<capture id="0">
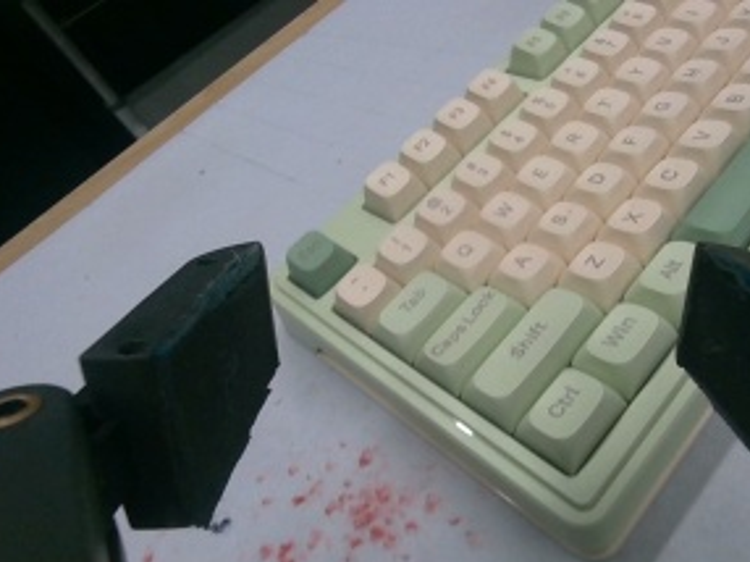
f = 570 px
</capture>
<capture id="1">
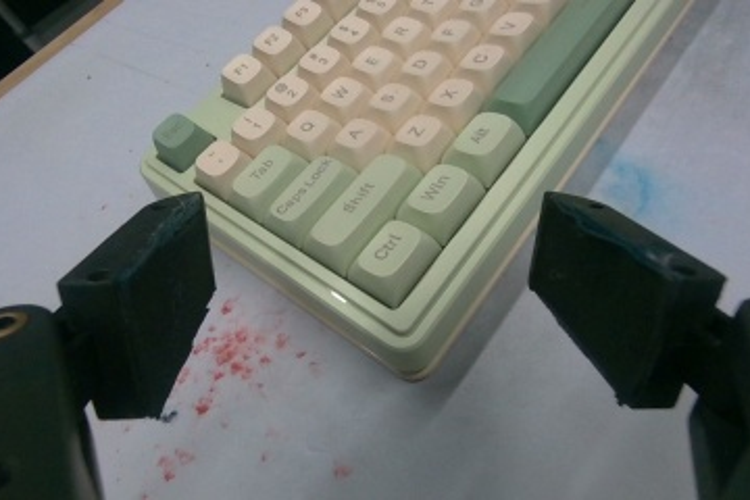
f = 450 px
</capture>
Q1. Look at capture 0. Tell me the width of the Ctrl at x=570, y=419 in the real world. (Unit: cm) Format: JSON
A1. {"estimate_cm": 1.6}

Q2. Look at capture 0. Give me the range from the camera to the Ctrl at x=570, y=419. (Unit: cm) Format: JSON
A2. {"estimate_cm": 13.2}

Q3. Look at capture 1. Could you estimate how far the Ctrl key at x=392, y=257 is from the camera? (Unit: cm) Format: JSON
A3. {"estimate_cm": 12.3}

